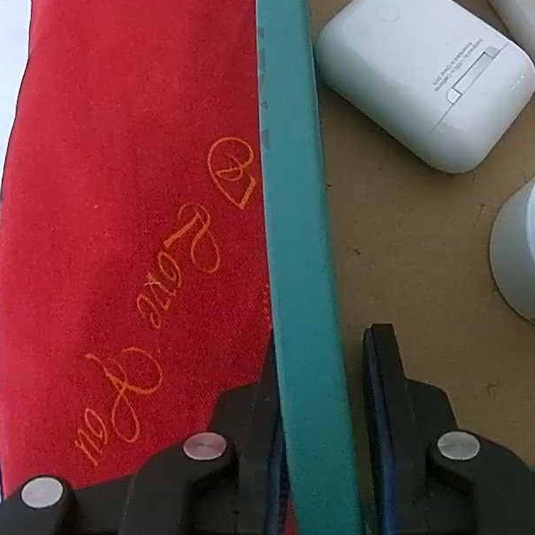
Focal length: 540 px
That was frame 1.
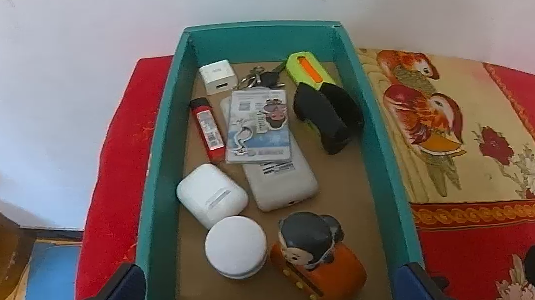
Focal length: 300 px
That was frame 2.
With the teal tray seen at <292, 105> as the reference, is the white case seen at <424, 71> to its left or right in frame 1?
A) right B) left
A

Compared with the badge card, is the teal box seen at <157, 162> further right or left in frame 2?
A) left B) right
A

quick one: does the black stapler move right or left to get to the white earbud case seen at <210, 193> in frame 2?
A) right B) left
B

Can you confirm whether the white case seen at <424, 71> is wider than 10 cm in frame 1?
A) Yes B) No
B

